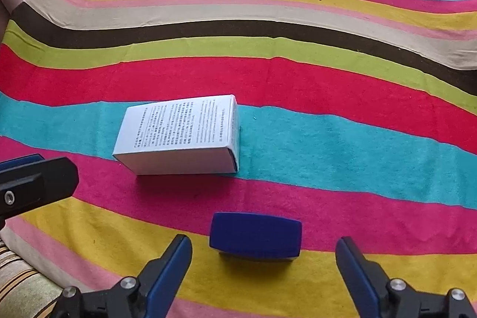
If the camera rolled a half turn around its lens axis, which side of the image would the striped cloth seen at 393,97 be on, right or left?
left
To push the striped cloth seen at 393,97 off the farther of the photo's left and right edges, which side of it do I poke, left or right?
right
